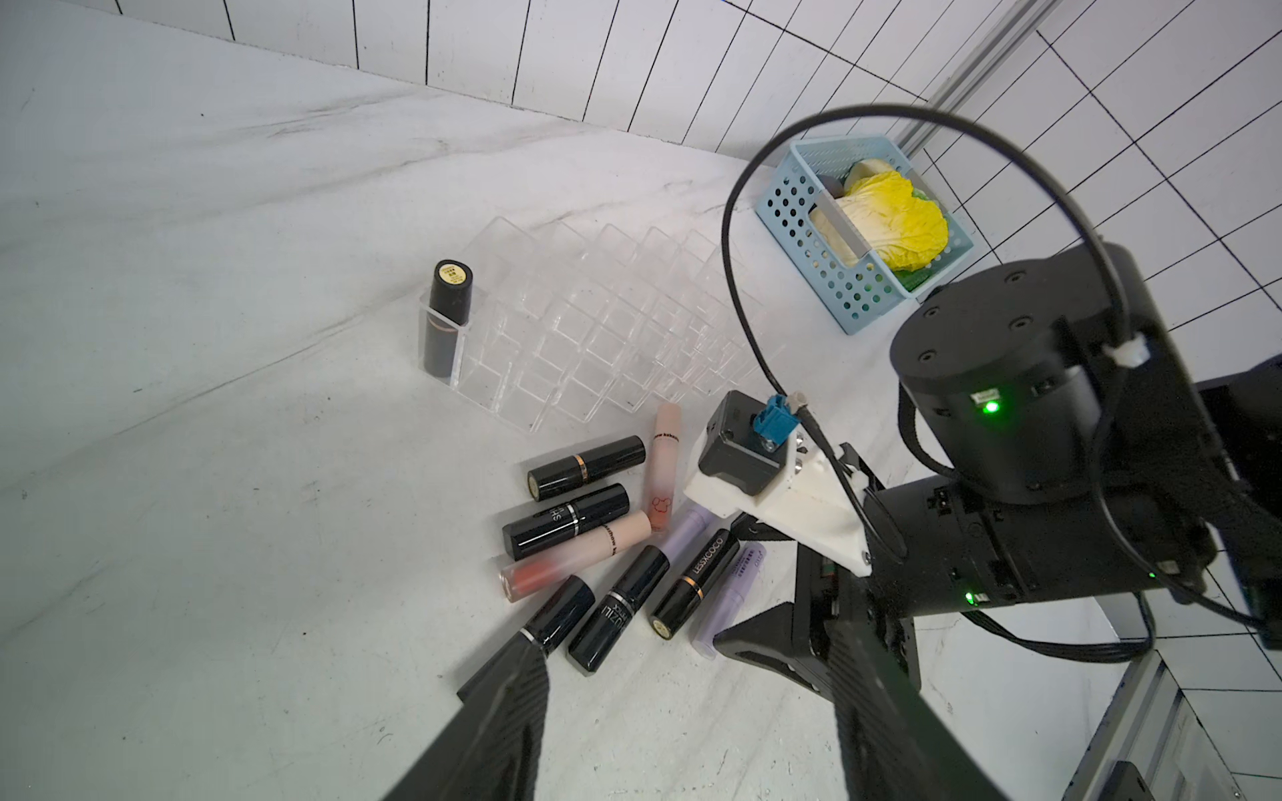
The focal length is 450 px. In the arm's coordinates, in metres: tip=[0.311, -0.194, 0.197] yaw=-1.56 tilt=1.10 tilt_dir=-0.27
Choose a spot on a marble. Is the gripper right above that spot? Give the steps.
Marble: pixel (256, 493)
Spot straight below the gripper: (496, 685)
Error right in the picture ≈ -0.127 m
Error up in the picture ≈ 0.074 m
Picture right, in the arm's axes = (cos(yaw), sin(yaw)) = (cos(-1.56), sin(-1.56)) = (0.011, -1.000)
Picture up, in the arm's axes = (-sin(yaw), cos(yaw)) = (1.000, 0.011)
Move = error right × picture right + error up × picture up = -0.127 × (0.011, -1.000) + 0.074 × (1.000, 0.011) = (0.073, 0.128) m
Goal = tip + move = (0.311, -0.194) + (0.073, 0.128) = (0.384, -0.066) m
Length of the move = √(0.073² + 0.128²) = 0.147 m
Lined up (within 0.02 m)? 0.147 ≥ 0.02, so no
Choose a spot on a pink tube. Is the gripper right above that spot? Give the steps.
Pink tube: pixel (665, 448)
Spot straight below the gripper: (496, 685)
Error right in the picture ≈ 0.088 m
Error up in the picture ≈ 0.137 m
Picture right, in the arm's axes = (cos(yaw), sin(yaw)) = (cos(-1.56), sin(-1.56)) = (0.011, -1.000)
Picture up, in the arm's axes = (-sin(yaw), cos(yaw)) = (1.000, 0.011)
Move = error right × picture right + error up × picture up = 0.088 × (0.011, -1.000) + 0.137 × (1.000, 0.011) = (0.138, -0.086) m
Goal = tip + move = (0.311, -0.194) + (0.138, -0.086) = (0.449, -0.280) m
Length of the move = √(0.138² + (-0.086)²) = 0.163 m
Lined up (within 0.02 m)? 0.163 ≥ 0.02, so no
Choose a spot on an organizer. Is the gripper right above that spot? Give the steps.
Organizer: pixel (603, 321)
Spot straight below the gripper: (496, 685)
Error right in the picture ≈ 0.039 m
Error up in the picture ≈ 0.239 m
Picture right, in the arm's axes = (cos(yaw), sin(yaw)) = (cos(-1.56), sin(-1.56)) = (0.011, -1.000)
Picture up, in the arm's axes = (-sin(yaw), cos(yaw)) = (1.000, 0.011)
Move = error right × picture right + error up × picture up = 0.039 × (0.011, -1.000) + 0.239 × (1.000, 0.011) = (0.239, -0.036) m
Goal = tip + move = (0.311, -0.194) + (0.239, -0.036) = (0.550, -0.230) m
Length of the move = √(0.239² + (-0.036)²) = 0.242 m
Lined up (within 0.02 m)? 0.242 ≥ 0.02, so no
